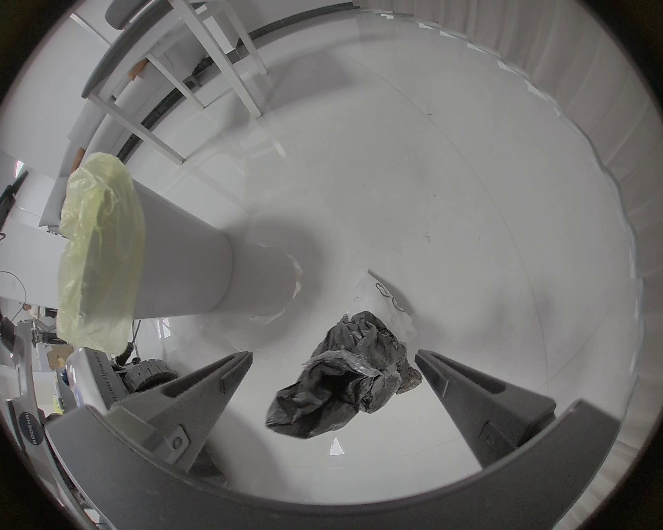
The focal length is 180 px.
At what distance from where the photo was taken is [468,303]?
8.64 inches

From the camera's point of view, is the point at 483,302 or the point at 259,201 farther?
the point at 259,201

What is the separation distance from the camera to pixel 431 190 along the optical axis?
26.0cm

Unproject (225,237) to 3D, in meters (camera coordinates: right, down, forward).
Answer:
(-0.213, -0.057, 0.327)

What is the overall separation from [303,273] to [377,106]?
0.409m

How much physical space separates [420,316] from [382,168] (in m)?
0.253

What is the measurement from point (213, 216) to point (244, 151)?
0.185 metres

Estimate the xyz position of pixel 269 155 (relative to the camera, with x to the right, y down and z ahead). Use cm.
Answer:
(-14.0, -25.2, 35.7)

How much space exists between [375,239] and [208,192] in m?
0.429

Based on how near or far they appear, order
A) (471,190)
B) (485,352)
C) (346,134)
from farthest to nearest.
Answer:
(346,134) > (471,190) > (485,352)

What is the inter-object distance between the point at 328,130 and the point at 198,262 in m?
0.362

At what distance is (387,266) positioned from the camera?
258 millimetres

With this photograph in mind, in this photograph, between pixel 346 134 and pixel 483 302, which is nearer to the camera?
pixel 483 302

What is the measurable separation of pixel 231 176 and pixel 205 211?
0.351 ft

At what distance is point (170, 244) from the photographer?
17.9 cm

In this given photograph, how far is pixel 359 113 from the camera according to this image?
0.324 meters

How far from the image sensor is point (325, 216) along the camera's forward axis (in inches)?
11.66

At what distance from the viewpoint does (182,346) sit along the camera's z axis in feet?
1.068

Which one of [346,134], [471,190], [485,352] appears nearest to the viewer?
[485,352]

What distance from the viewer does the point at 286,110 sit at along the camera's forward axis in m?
0.381

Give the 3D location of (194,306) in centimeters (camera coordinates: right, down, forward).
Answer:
(-23.0, 6.9, 25.4)

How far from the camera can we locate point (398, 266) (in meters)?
0.255

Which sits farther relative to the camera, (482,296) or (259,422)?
(259,422)
